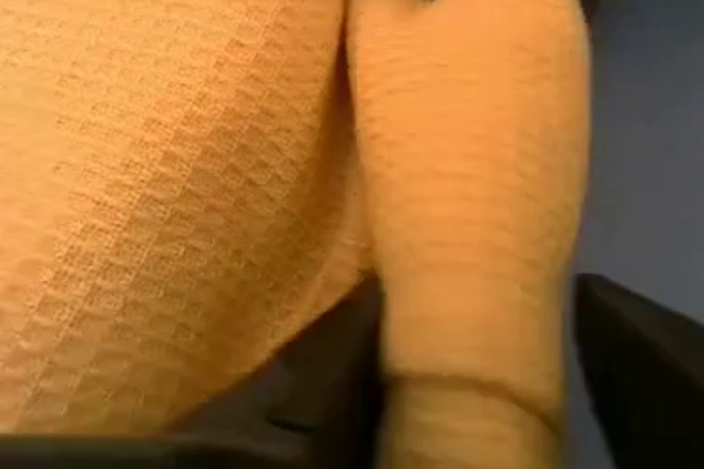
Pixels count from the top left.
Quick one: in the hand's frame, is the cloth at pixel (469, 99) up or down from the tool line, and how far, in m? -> Up: 0.036m
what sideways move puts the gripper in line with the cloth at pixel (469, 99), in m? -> Left: 0.002m
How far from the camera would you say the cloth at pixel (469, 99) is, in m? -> ~0.106m
